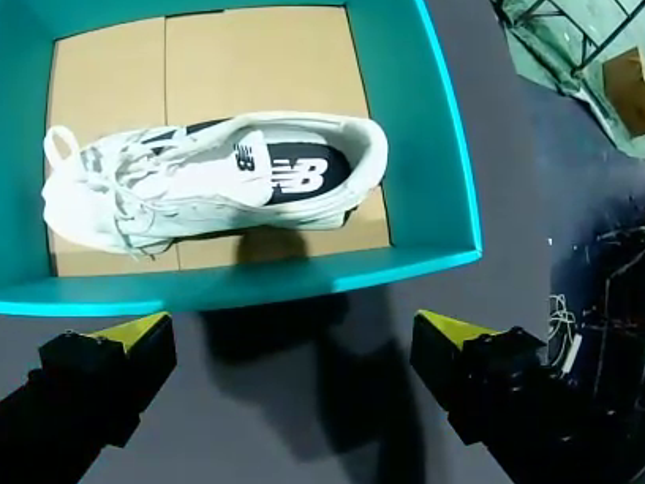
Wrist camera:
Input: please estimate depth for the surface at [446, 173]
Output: Close to 23.2 cm.
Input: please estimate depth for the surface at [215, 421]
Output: Close to 30.7 cm.
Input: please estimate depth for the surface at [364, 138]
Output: Close to 21.3 cm.
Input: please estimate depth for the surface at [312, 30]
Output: Close to 31.9 cm.
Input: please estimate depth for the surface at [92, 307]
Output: Close to 15.6 cm.
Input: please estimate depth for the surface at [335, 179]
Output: Close to 28.1 cm.
